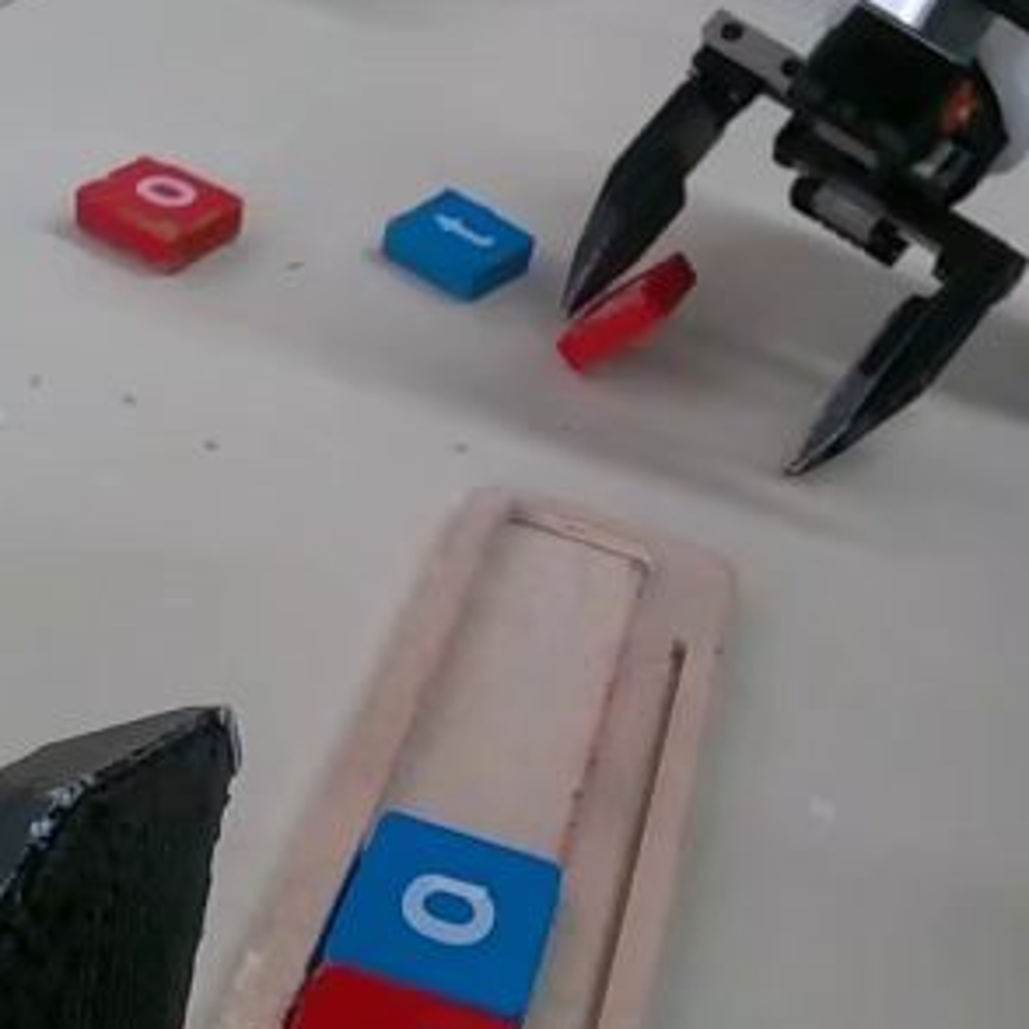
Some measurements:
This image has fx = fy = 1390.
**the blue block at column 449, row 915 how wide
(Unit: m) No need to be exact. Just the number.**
0.03

